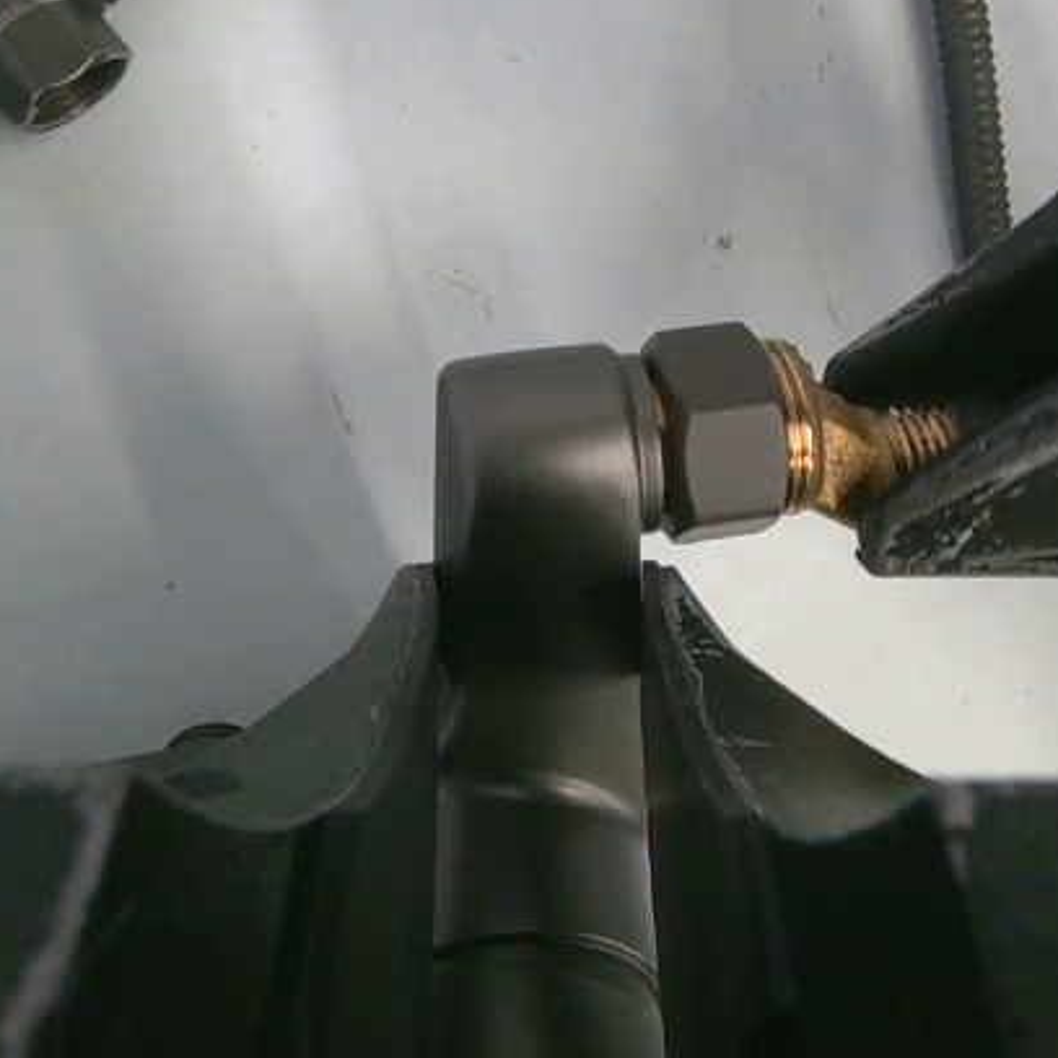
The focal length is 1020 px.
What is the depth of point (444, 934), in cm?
11.5
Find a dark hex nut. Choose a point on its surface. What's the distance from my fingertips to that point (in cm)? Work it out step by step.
Where the fingertips would meet: pixel (553, 564), depth ≈ 14.9 cm
Dark hex nut: pixel (717, 382), depth ≈ 13.7 cm
Forward = object depth - fingertip depth = 13.7 - 14.9 = -1.2 cm
Right of the fingertips ≈ 2.2 cm
Down from the fingertips ≈ -2.6 cm
Total distance = sqrt(forward^2 + right^2 + down^2) = sqrt((-1.2)^2 + 2.2^2 + (-2.6)^2) = 3.6 cm
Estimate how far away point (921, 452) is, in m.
0.143
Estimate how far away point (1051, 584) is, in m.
0.296
